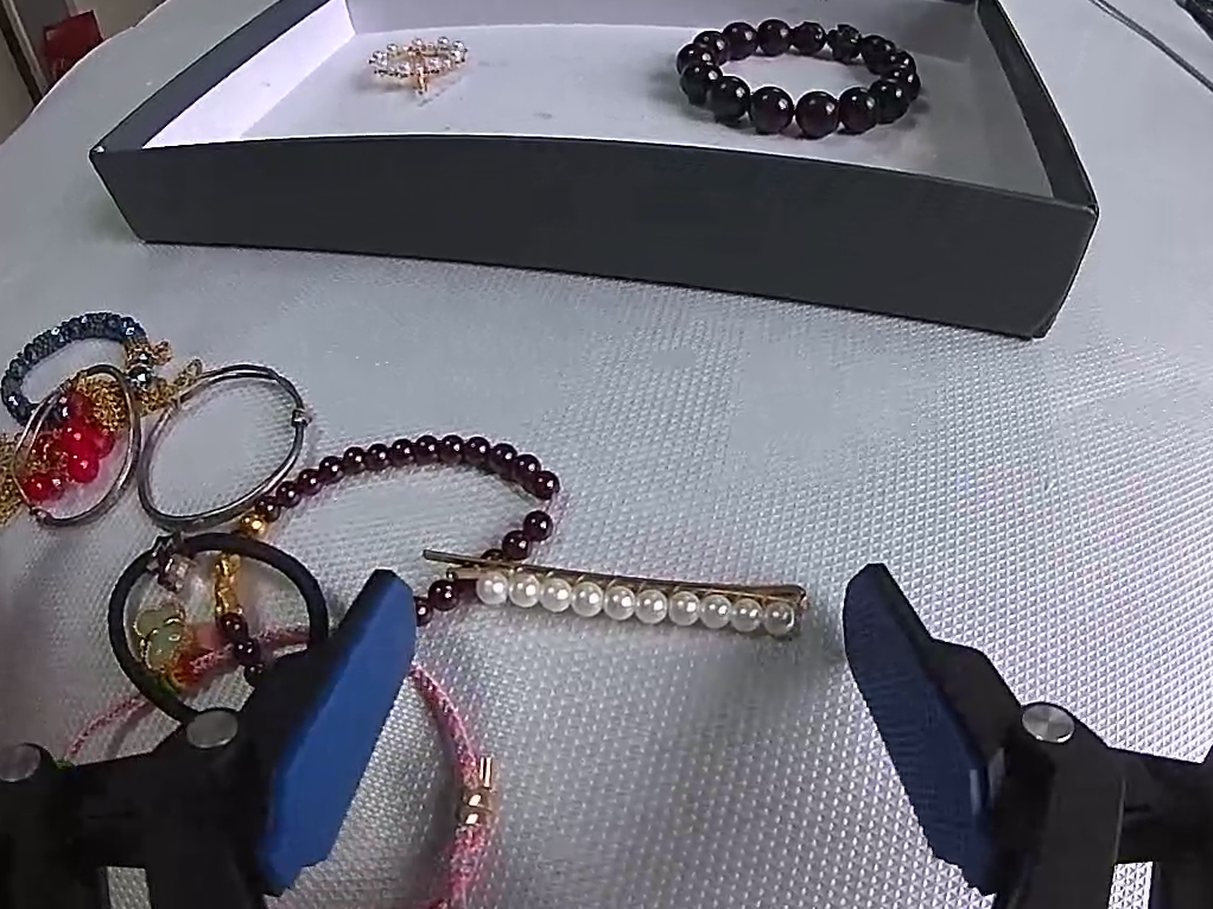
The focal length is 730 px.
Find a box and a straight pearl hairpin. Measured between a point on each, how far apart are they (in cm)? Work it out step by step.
Box: at (561, 153), depth: about 15.6 cm
Straight pearl hairpin: at (588, 592), depth: about 12.7 cm
Offset across the image: about 8.9 cm
Depth offset = 15.6 - 12.7 = 2.9 cm
Straight-line distance = sqrt(offset across the image^2 + depth offset^2) = sqrt(8.9^2 + 2.9^2) = 9.4 cm
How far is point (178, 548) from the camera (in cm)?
13.6
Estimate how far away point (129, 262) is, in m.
0.22
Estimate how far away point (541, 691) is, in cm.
11.9
